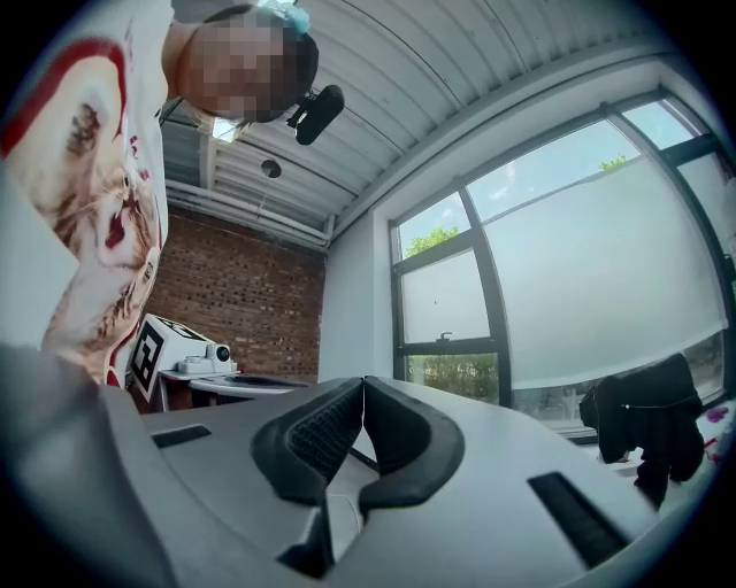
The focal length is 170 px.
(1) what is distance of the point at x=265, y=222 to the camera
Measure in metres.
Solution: I'd estimate 2.035 metres.
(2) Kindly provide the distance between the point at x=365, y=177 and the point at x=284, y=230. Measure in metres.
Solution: Straight line: 1.269 metres.
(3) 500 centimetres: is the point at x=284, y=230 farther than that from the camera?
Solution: no
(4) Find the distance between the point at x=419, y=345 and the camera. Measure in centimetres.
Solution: It's roughly 149.1 centimetres from the lens.
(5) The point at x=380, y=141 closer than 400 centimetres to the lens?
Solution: yes
